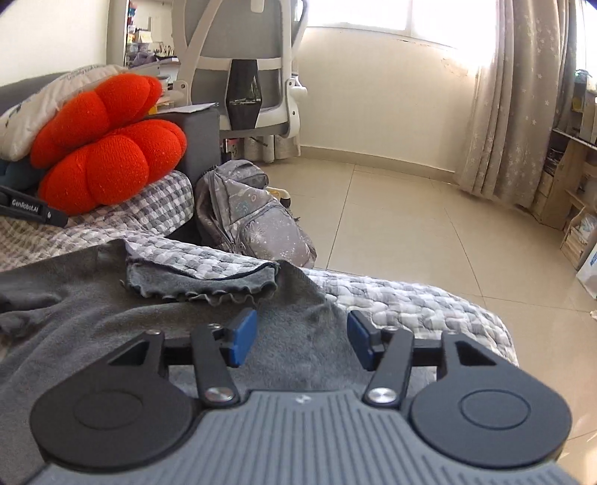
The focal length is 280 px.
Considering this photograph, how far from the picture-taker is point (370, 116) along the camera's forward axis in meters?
1.822

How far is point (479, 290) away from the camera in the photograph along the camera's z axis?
88.1 cm

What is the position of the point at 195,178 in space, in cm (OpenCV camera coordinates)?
(-28.4, -18.5, 69.5)

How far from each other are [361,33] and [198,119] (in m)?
1.624

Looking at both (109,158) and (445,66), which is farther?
(445,66)

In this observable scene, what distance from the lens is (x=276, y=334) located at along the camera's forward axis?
21.7 cm

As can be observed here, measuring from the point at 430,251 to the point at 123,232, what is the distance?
1.102 meters

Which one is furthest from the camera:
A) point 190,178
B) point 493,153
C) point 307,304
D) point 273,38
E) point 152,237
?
point 493,153

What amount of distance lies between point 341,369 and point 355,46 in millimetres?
2086

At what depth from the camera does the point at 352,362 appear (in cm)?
19.4

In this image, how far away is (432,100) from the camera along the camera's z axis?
1626mm

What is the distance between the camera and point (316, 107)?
187.7cm

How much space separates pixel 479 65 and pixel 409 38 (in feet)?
1.732

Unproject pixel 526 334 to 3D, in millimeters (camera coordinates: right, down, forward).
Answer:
(777, 303, 681)

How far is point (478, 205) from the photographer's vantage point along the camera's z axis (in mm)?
1570

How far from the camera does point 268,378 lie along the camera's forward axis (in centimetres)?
18.2

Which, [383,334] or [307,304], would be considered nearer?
[383,334]

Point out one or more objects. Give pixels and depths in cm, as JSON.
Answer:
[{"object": "office chair", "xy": [246, 75], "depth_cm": 78.5}, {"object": "garment", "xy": [93, 310], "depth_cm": 21.5}]
